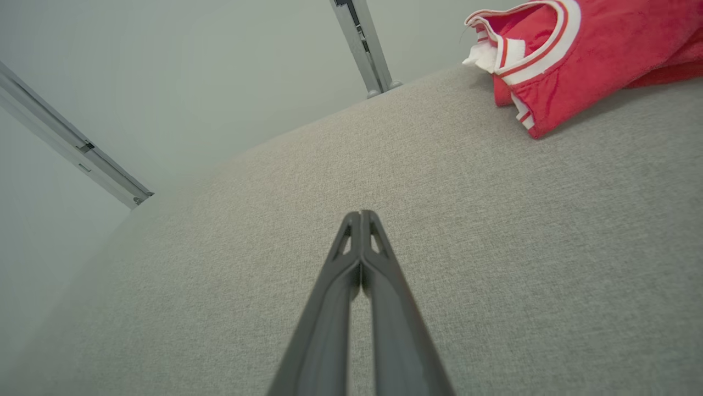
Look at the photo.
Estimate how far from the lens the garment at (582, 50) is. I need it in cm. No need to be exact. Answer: Approx. 21 cm
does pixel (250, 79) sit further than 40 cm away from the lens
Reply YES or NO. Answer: YES
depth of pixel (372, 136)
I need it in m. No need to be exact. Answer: Approx. 0.34 m
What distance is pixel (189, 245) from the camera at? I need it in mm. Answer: Approx. 350 mm
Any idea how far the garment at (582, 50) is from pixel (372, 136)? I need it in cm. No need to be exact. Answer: Approx. 21 cm
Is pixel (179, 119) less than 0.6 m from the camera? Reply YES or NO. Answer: NO
